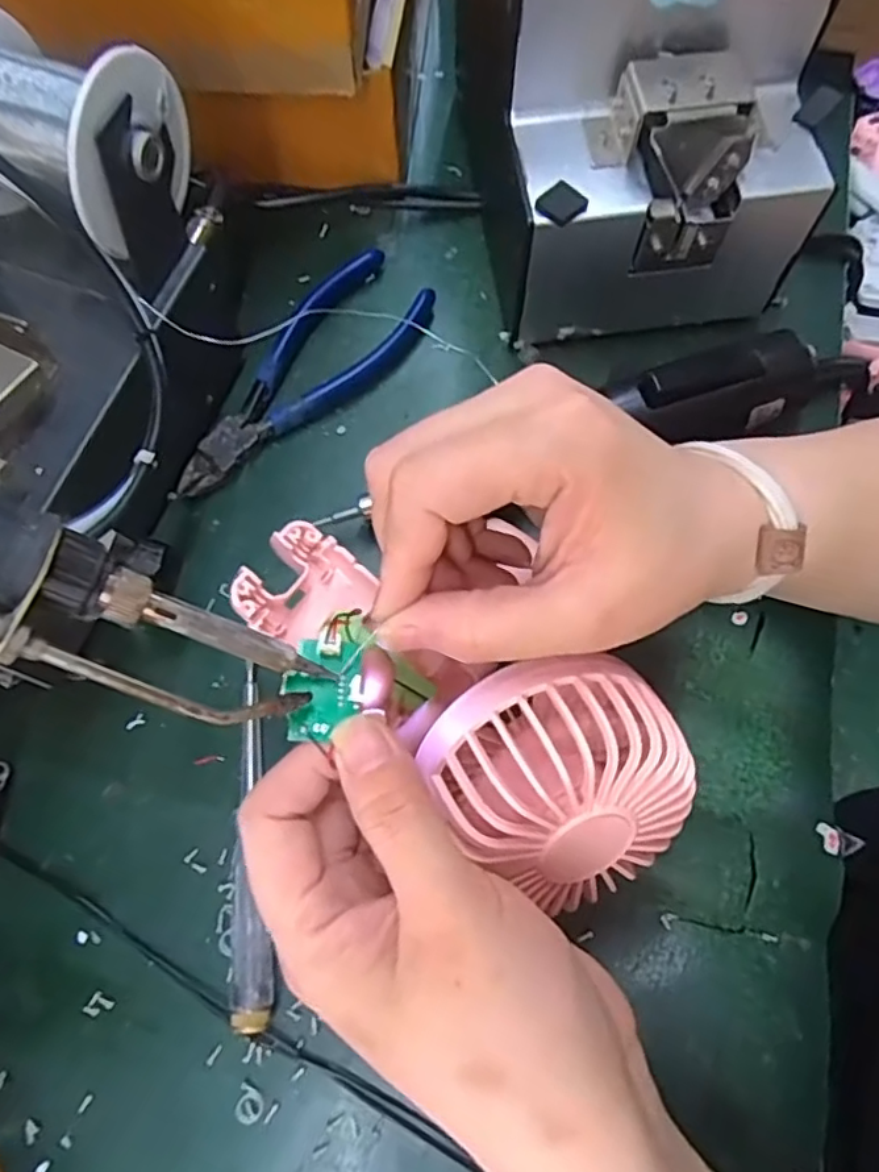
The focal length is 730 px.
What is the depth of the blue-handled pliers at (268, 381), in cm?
34.8
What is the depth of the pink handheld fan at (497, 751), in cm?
23.6
